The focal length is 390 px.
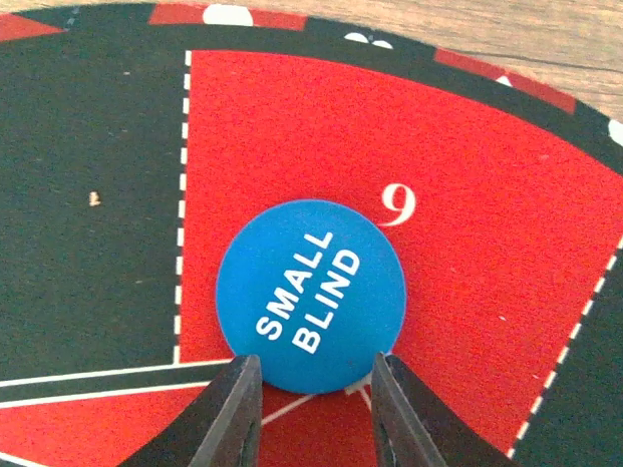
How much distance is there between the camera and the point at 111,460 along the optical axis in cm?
9.1

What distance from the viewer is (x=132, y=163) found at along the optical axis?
10.6 cm

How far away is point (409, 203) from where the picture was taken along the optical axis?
10.8 centimetres

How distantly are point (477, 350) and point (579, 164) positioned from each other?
6.3cm

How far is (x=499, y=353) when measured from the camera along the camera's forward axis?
0.102 metres

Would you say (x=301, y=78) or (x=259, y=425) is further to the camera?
(x=301, y=78)

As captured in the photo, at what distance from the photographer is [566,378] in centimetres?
10.2

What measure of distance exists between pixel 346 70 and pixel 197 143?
48mm

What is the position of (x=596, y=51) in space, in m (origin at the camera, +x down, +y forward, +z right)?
(-0.058, 0.125, 0.091)

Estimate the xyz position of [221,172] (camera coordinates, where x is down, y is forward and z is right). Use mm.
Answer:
(-17, 107, -25)

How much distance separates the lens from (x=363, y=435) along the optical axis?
9.6cm

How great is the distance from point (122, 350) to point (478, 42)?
0.446ft

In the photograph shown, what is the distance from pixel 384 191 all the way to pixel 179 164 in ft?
0.186

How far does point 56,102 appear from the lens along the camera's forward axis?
108 mm

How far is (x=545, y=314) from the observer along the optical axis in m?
0.105

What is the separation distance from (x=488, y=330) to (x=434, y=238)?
28 mm

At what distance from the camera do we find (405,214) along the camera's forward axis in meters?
0.108

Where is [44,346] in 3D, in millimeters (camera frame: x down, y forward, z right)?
(28, 95, -66)

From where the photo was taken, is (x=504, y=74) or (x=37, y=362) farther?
(x=504, y=74)

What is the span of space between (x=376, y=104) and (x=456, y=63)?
2.9 centimetres
